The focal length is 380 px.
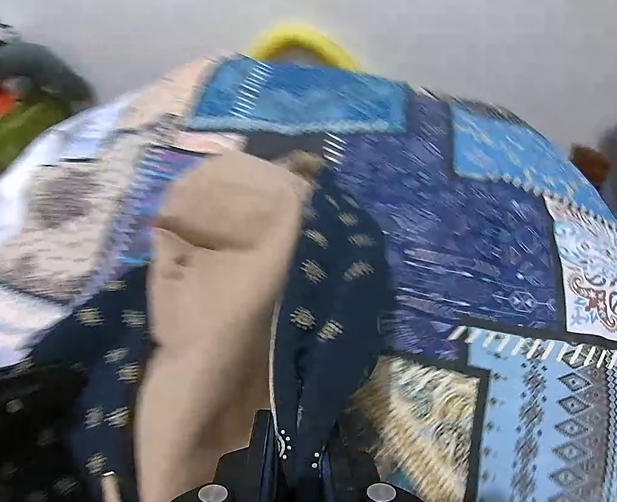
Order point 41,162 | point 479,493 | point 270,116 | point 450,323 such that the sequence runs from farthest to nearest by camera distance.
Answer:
1. point 41,162
2. point 270,116
3. point 450,323
4. point 479,493

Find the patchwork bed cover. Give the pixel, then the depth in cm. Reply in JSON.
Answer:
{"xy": [566, 337], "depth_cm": 19.3}

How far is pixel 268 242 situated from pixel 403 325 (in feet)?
0.325

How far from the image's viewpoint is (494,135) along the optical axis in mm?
352

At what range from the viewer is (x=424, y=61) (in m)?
1.037

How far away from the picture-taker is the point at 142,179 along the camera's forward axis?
1.307 ft

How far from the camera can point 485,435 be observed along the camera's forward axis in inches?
6.39

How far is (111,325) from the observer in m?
0.166

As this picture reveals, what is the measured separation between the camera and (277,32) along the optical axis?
1.075 meters

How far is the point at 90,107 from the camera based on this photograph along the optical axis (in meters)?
1.368

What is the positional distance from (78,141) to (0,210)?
18.3 cm

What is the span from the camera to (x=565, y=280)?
21.9 centimetres

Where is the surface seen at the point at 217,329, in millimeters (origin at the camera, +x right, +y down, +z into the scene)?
(-33, 28, 132)

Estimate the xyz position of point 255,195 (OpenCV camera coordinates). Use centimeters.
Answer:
(-2.5, -2.7, 18.1)

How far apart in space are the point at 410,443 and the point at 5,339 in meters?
0.387

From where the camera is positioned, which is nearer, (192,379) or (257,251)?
(192,379)

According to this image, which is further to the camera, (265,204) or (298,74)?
(298,74)
